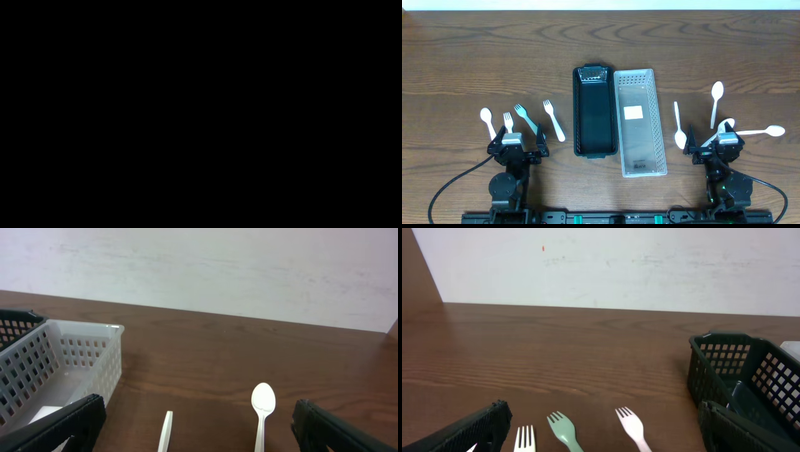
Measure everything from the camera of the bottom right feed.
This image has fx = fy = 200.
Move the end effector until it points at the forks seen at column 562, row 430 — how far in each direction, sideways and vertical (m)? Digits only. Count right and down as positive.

(-0.050, 0.144)

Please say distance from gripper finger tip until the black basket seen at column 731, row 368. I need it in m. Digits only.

0.324

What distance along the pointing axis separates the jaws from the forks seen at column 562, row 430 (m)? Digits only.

0.109

